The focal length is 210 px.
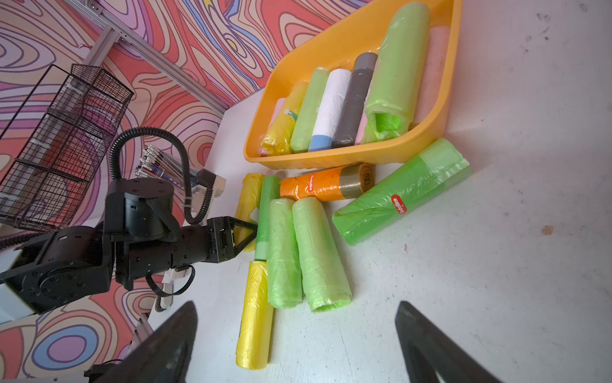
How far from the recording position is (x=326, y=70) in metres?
0.39

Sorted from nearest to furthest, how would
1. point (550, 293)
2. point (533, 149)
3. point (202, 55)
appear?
1. point (550, 293)
2. point (533, 149)
3. point (202, 55)

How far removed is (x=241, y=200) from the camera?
43.8 centimetres

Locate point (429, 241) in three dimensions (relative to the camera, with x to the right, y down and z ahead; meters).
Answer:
(0.147, 0.051, 0.234)

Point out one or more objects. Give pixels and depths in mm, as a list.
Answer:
- fatter green roll (283,252): 307 mm
- orange roll (318,187): 318 mm
- long yellow roll (255,315): 314 mm
- labelled green roll (401,192): 235 mm

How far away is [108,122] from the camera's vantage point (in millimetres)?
569

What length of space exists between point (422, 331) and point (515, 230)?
194mm

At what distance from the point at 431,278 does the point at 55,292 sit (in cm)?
40.5

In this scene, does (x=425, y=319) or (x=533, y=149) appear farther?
(x=533, y=149)

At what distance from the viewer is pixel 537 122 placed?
21.0cm

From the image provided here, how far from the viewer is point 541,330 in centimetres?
16.5

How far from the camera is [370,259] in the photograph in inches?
10.62

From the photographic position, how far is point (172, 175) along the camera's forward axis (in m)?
0.60

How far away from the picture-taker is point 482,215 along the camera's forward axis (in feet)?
0.70

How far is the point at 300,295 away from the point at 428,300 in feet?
0.50

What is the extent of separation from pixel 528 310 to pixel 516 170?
4.57 inches

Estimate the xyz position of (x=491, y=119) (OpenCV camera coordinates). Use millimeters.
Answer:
(217, -74, 237)

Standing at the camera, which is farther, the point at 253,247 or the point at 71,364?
the point at 71,364
